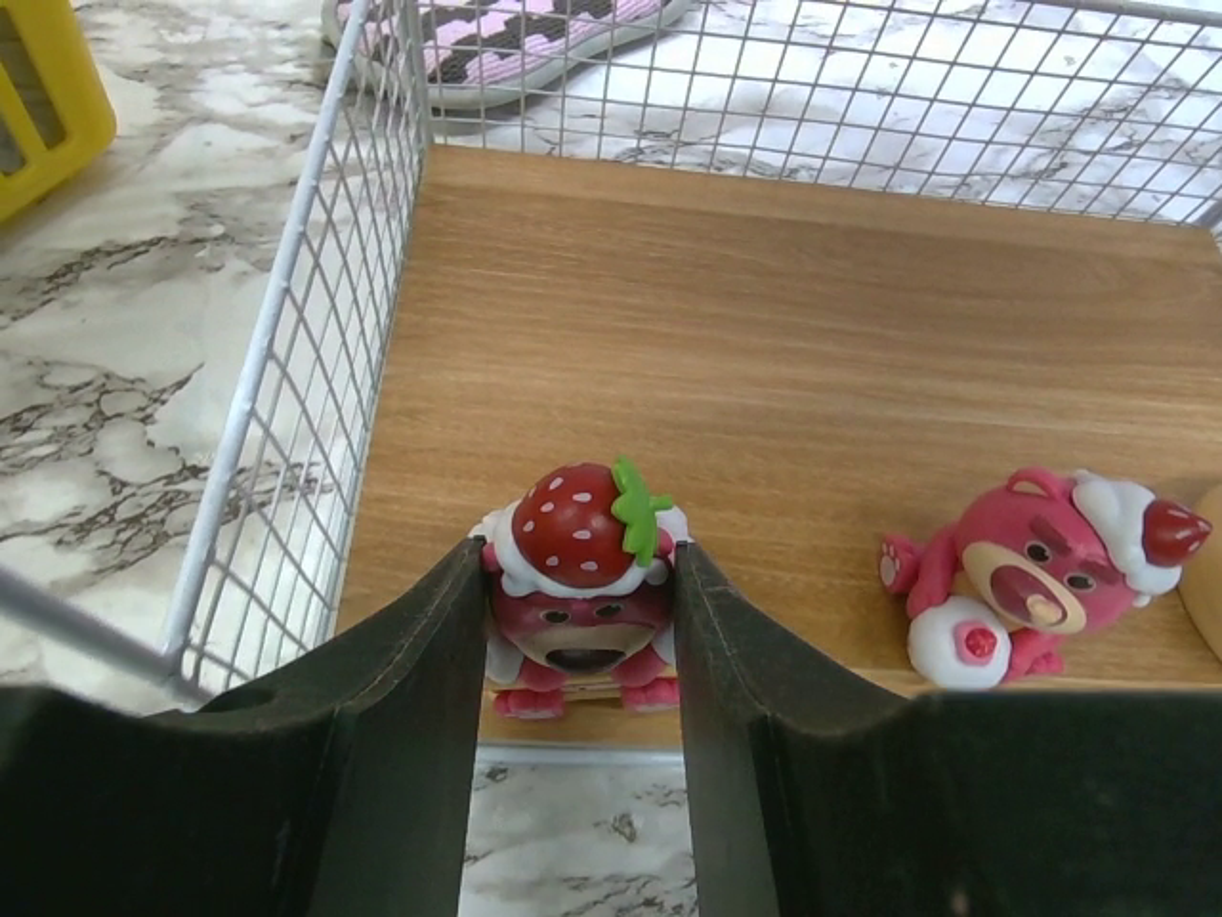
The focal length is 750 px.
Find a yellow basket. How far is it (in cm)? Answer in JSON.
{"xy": [58, 115], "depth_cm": 21.9}
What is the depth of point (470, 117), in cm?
27.7
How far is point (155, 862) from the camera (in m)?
0.044
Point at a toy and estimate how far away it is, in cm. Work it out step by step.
Position in the image: (1051, 554)
Edges: (909, 637), (1175, 502)
Size in pixels = √((1175 - 909)² + (637 - 502)²) = 298 px
Actual size ≈ 6.0 cm
Distance from the camera = focal length × actual size / size in pixels = 750 × 6.0 / 298 = 15.1 cm
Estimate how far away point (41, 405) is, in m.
0.209
